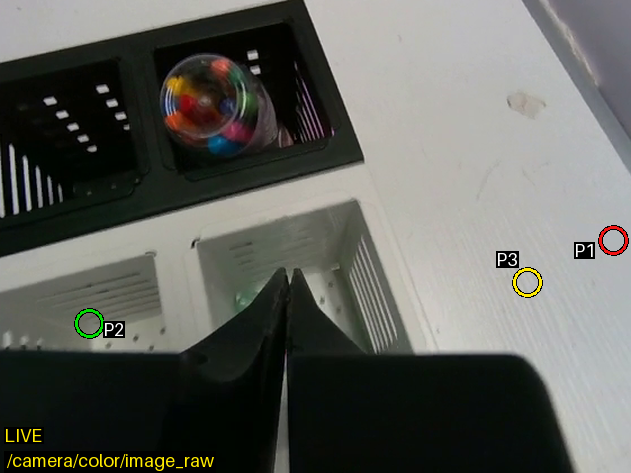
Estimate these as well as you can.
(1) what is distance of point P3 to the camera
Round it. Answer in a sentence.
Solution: Point P3 appears at a camera distance of 32 cm.
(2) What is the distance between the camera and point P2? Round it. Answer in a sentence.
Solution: By my estimate, point P2 is 26 cm from the camera.
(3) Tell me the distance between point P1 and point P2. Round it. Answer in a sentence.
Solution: The 3D distance between point P1 and point P2 comes to 37 cm.
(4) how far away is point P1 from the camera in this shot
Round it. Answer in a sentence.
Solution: The range from the camera to point P1 is 33 cm.
